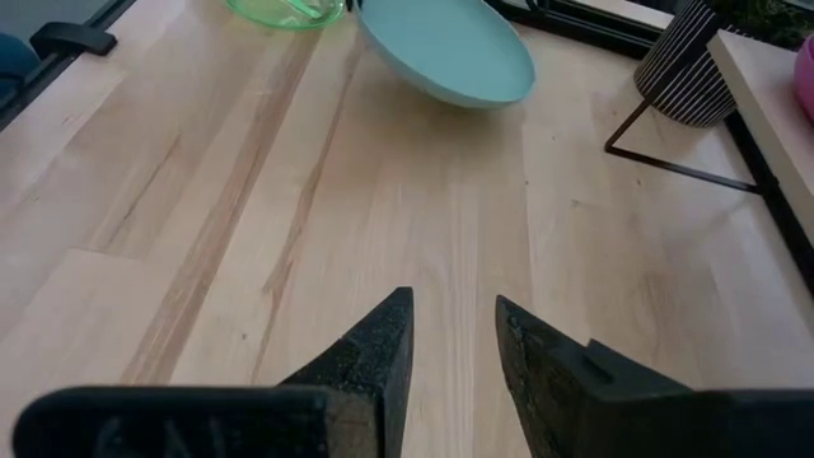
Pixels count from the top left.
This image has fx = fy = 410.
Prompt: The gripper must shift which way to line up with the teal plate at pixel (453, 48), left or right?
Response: right

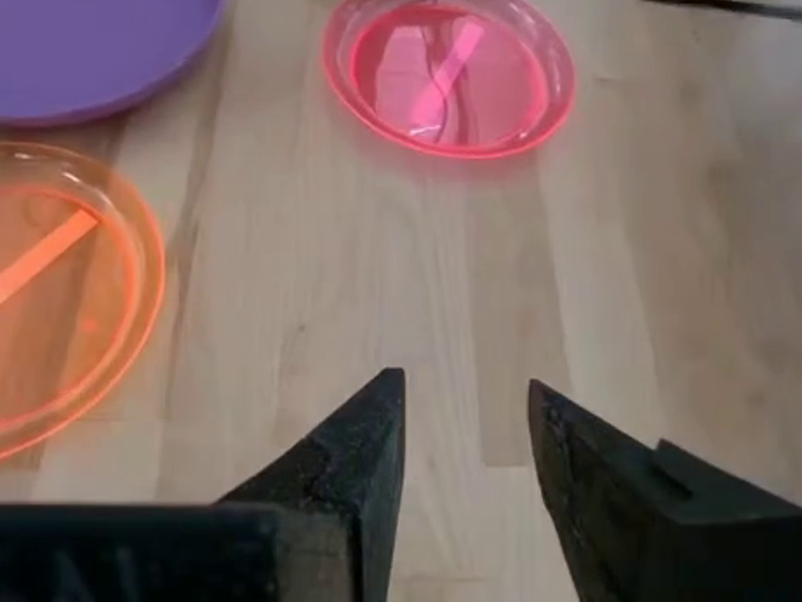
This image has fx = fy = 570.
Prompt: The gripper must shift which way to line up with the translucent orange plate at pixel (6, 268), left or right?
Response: left

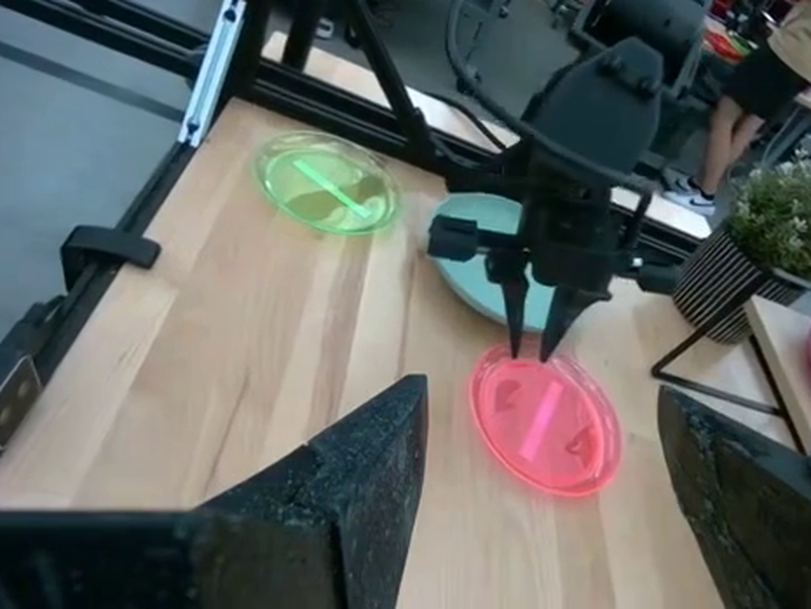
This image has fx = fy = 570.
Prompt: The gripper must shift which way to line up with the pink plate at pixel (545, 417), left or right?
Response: right

